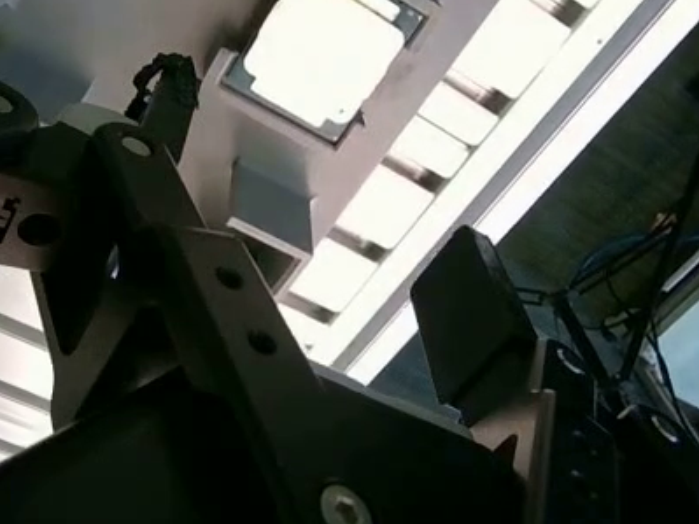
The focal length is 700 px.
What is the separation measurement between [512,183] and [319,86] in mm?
96

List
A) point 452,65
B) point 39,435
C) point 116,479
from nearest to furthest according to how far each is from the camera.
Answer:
point 116,479
point 452,65
point 39,435

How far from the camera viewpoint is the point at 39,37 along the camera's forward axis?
0.741 ft

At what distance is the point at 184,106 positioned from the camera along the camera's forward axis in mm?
132

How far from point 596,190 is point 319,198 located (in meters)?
1.100

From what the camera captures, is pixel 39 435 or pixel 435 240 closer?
pixel 435 240

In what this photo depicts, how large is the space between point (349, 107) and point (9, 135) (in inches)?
6.08

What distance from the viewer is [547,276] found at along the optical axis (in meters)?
1.377

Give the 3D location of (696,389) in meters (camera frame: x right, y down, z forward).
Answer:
(0.657, 0.241, 1.408)

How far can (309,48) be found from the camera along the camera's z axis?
0.223 metres

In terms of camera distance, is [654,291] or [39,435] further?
[654,291]

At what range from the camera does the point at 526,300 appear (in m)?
1.245

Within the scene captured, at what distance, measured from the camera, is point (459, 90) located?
0.261 m

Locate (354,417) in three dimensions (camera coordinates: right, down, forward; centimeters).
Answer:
(0.0, 1.9, 8.7)

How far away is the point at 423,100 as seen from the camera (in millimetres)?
254

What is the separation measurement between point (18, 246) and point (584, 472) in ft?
0.276

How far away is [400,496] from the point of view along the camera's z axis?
73 mm

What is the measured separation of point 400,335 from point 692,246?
93.4 centimetres

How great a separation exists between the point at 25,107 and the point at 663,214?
4.472 ft

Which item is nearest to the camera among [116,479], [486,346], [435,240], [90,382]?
[116,479]

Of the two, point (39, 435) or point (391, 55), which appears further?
point (39, 435)

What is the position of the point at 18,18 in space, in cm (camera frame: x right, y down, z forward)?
(-11.3, -8.3, 22.1)

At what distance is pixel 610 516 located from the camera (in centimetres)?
8.9
